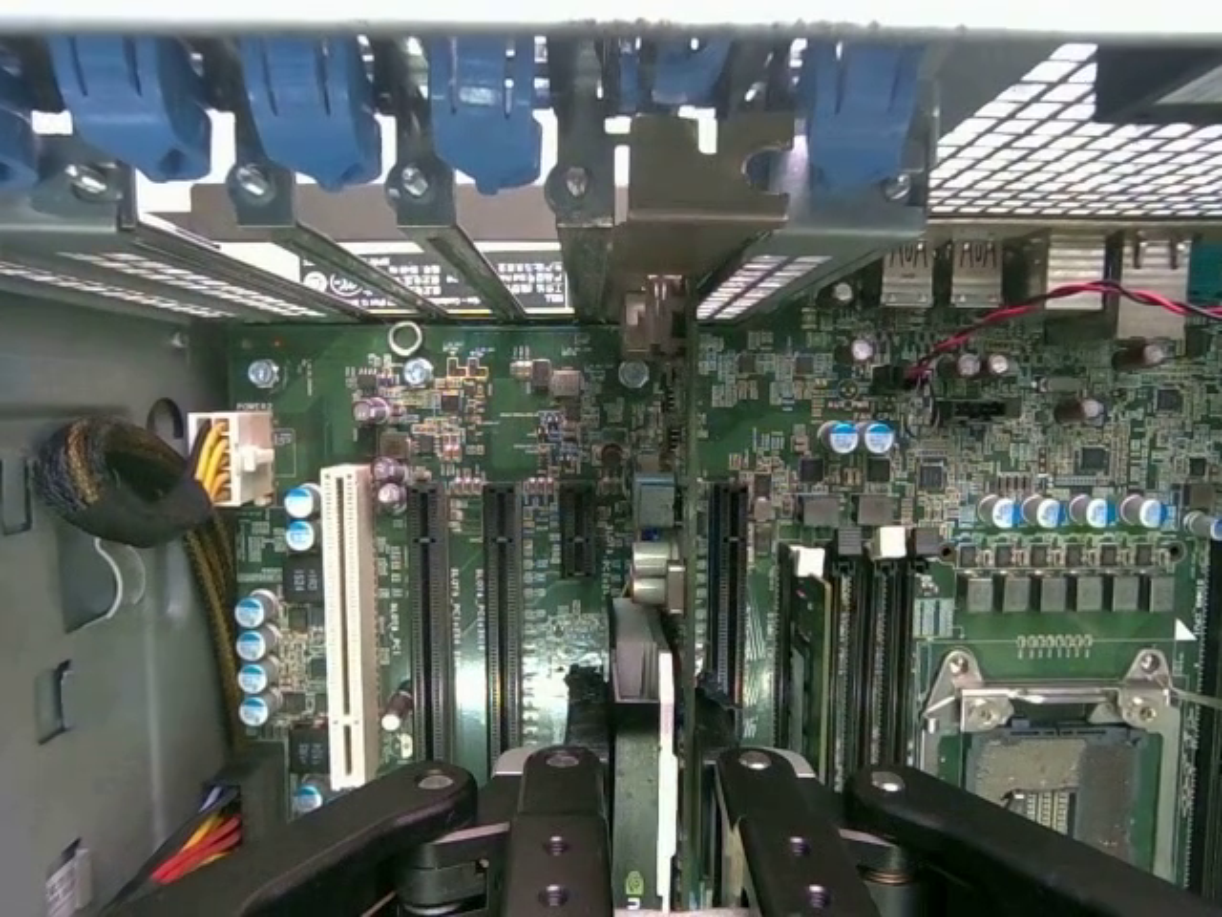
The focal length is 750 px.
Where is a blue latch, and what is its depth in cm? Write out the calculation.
Position in the image: (308, 98)
Opposite edges: (254, 122), (368, 95)
Size in the image = √((368 - 254)² + (122 - 95)²) = 117 px
Actual size ≈ 1.2 cm
Depth = focal length × actual size / size in the image = 750 × 1.2 / 117 = 7.7 cm
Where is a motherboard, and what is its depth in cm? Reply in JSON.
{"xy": [518, 440], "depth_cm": 20.6}
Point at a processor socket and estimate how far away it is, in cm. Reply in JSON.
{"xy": [1041, 747], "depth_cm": 21.3}
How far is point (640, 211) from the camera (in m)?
0.095
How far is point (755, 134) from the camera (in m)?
0.092
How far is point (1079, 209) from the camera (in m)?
0.161
